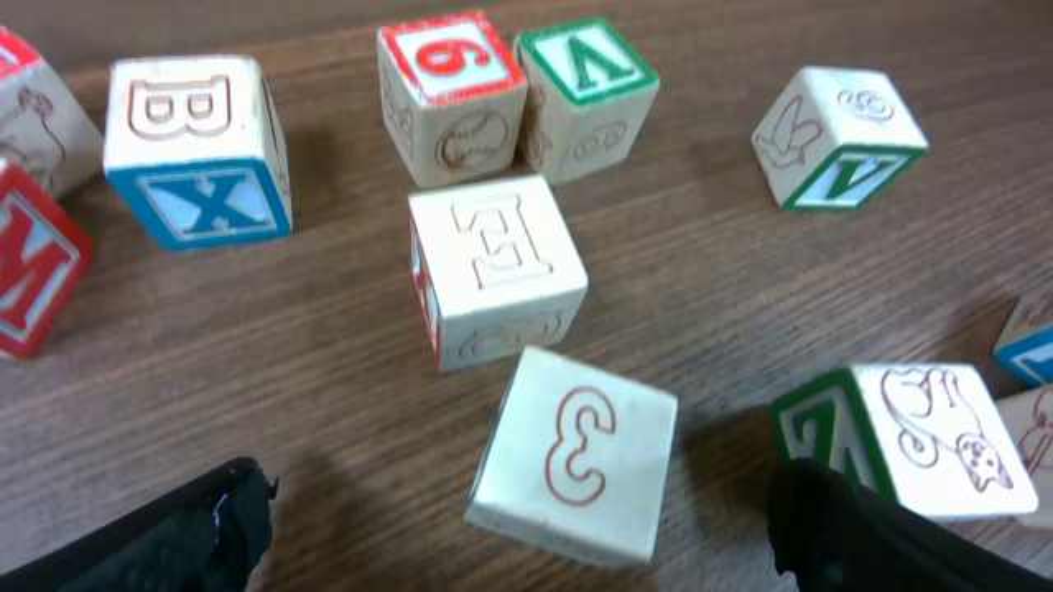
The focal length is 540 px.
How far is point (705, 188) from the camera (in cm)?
17.6
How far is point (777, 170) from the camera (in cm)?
17.2
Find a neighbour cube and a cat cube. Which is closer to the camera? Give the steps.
Neighbour cube: pixel (897, 425), depth ≈ 10.5 cm
Cat cube: pixel (839, 138), depth ≈ 14.6 cm
Depths: 10.5 < 14.6
Closer to the camera: neighbour cube
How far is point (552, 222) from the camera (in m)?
0.12
